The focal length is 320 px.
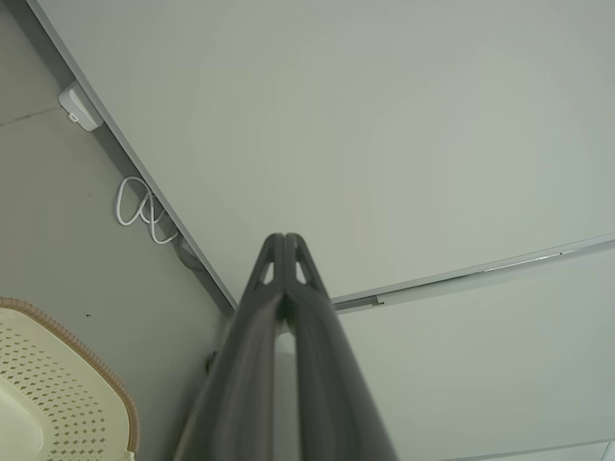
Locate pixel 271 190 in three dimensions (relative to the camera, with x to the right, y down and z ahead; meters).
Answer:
(-0.084, -0.095, 0.733)

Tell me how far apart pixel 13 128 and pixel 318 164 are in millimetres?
572

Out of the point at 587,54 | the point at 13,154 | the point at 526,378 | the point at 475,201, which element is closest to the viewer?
the point at 13,154

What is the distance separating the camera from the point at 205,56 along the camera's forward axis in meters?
0.573

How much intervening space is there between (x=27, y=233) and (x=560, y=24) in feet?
3.208

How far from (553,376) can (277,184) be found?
1140 mm

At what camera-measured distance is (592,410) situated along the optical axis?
118.9cm

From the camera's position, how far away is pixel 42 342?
35.7 centimetres

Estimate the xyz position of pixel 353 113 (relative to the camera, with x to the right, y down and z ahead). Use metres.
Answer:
(0.094, -0.238, 0.631)

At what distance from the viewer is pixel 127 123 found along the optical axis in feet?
2.121

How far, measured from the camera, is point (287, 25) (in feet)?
1.783

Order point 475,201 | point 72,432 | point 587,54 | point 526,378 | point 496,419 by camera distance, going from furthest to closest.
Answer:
point 496,419, point 526,378, point 475,201, point 587,54, point 72,432

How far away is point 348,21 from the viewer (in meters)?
0.540

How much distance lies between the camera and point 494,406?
3.915ft

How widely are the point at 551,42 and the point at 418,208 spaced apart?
1.281 feet

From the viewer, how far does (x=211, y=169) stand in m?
0.705

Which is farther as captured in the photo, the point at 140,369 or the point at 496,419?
the point at 496,419

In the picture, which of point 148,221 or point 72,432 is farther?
point 148,221

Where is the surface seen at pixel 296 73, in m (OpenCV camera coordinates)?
(-0.021, -0.301, 0.590)

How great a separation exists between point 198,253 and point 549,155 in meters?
0.858

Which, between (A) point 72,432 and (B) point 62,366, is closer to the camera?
(B) point 62,366

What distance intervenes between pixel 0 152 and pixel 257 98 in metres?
0.452

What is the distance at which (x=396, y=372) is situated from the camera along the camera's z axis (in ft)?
3.629
